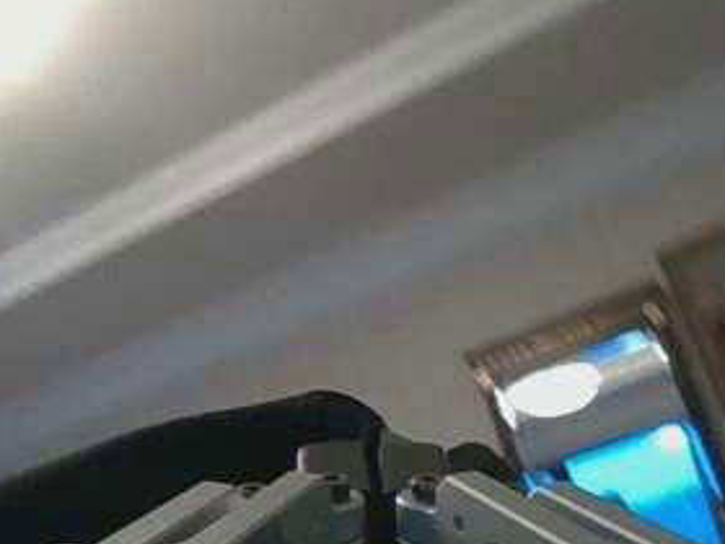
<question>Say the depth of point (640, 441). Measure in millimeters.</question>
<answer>3096 millimeters.</answer>
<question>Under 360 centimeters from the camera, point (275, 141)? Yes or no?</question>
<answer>Yes.</answer>
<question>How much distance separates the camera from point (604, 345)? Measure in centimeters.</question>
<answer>315.7 centimeters.</answer>
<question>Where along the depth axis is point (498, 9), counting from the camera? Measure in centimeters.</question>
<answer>250.8 centimeters.</answer>
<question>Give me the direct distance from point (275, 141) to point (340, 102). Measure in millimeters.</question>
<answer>214 millimeters.</answer>
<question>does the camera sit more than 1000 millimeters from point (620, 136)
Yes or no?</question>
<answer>Yes.</answer>
